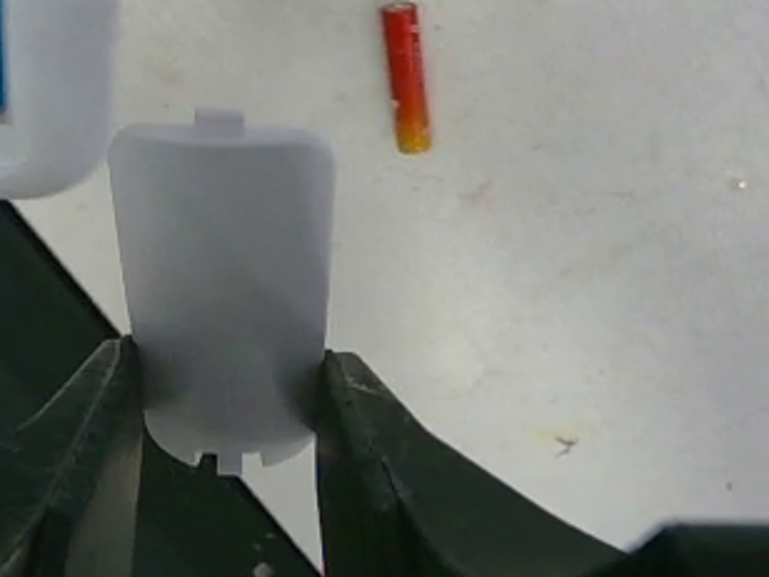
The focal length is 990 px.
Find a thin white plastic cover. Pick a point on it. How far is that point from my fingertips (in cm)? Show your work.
Where the fingertips would meet: at (227, 363), depth ≈ 14.9 cm
Thin white plastic cover: at (220, 203), depth ≈ 12.5 cm
Ahead = object depth - fingertip depth = 12.5 - 14.9 = -2.4 cm
Right of the fingertips ≈ 0.0 cm
Down from the fingertips ≈ -2.3 cm
Total distance = √(ahead² + right² + down²) = √((-2.4)² + 0.0² + (-2.3)²) = 3.3 cm
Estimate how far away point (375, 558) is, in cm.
7.2
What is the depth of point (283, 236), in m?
0.128
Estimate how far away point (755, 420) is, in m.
0.333
